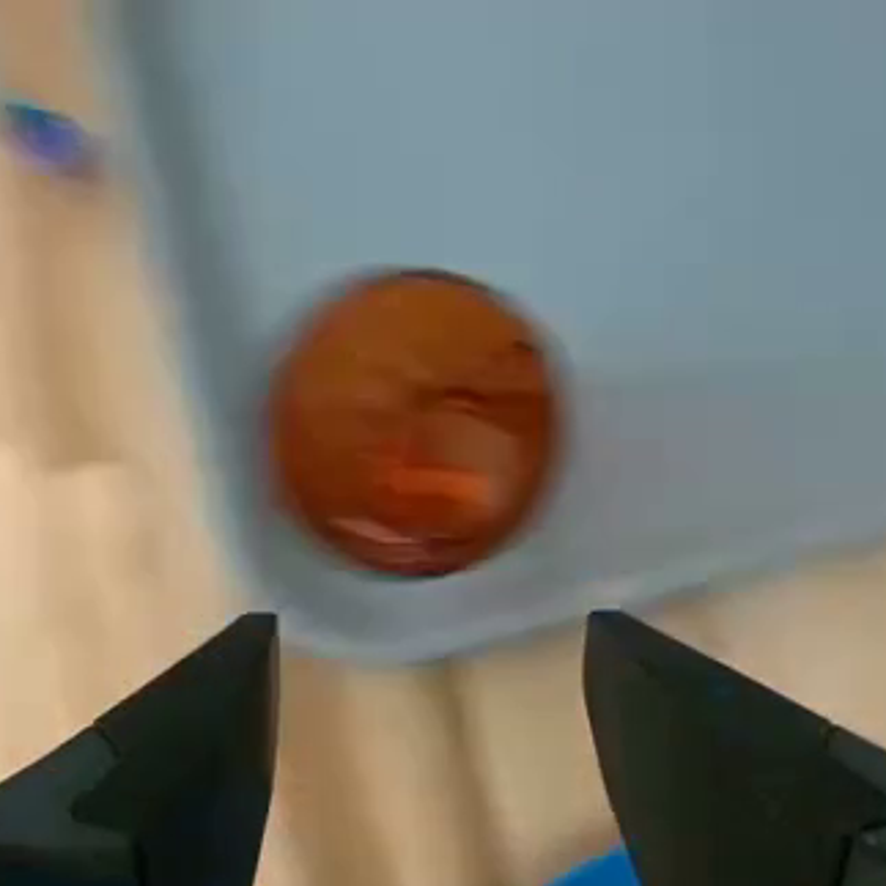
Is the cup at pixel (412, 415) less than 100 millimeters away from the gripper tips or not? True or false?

False

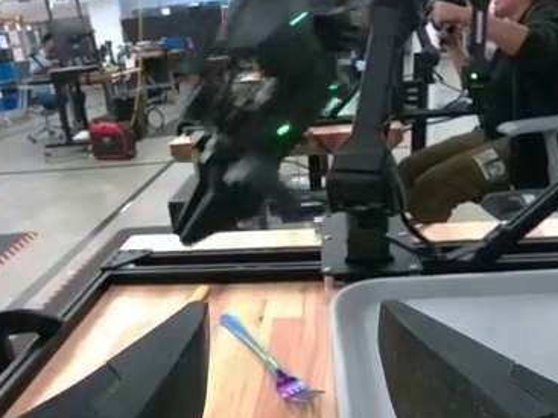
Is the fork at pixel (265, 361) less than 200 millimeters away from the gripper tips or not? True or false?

False

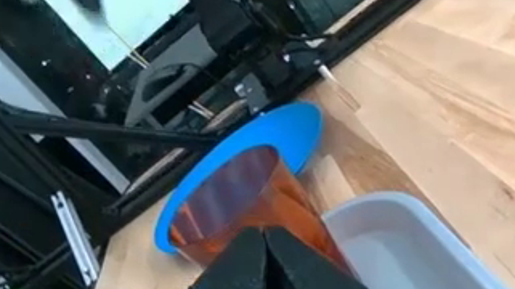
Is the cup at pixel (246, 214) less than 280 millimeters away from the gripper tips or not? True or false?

True

